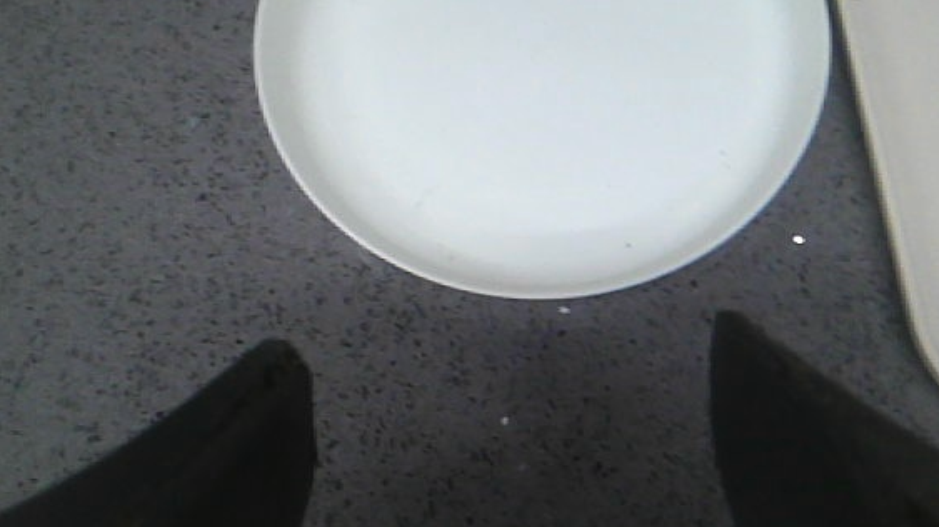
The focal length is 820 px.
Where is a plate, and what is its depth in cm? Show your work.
Pixel: (542, 55)
Opposite edges: (256, 68), (826, 68)
Span in pixels = 826 - 256 = 570 px
Real span ≈ 18.1 cm
Depth = focal length × real span / span in pixels = 820 × 18.1 / 570 = 26.0 cm
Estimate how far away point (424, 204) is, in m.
0.26
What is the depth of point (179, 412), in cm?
9.2
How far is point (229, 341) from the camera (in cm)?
25.6
